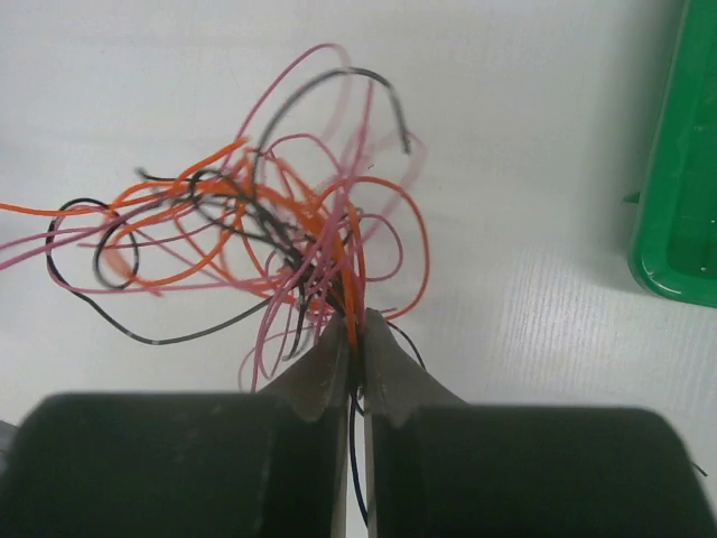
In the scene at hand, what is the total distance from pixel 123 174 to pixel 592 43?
13.62 inches

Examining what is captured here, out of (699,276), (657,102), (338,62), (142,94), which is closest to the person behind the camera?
(699,276)

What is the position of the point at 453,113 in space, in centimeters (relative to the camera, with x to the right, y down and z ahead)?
(5.7, -10.2, 29.0)

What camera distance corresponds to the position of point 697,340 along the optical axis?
0.248 meters

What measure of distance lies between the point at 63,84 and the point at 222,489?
1.463ft

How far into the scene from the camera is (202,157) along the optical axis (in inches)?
12.85

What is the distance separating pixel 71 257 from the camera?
345 mm

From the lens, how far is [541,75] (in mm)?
280

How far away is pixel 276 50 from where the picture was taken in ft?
1.053

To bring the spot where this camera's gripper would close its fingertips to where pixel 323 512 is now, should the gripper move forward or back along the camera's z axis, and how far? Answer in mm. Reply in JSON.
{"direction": "back", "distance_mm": 91}

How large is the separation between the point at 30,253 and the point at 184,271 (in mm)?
148

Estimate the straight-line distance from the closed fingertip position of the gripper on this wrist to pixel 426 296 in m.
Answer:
0.138

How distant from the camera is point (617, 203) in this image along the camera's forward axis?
26.4 centimetres

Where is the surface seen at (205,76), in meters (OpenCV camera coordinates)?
(-0.124, -0.146, 0.332)

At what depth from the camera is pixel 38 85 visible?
0.366 m

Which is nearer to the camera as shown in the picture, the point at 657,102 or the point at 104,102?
the point at 657,102

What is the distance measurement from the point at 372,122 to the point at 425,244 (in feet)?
0.304

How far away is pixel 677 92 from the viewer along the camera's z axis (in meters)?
0.193

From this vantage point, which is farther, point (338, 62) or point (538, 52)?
point (338, 62)

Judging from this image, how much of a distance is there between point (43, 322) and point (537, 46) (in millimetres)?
422

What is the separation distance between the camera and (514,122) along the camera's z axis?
281 millimetres

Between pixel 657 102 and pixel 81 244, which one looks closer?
pixel 657 102

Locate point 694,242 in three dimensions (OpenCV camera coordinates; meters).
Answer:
(0.179, -0.014, 0.240)

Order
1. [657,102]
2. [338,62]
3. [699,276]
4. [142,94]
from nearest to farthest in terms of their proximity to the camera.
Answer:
[699,276] → [657,102] → [338,62] → [142,94]

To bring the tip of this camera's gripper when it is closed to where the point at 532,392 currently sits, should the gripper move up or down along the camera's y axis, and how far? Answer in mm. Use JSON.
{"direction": "down", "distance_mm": 58}

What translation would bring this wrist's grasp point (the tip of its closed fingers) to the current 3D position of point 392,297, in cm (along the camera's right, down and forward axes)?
(1.8, 0.1, 13.7)

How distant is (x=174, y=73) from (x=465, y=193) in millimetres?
245
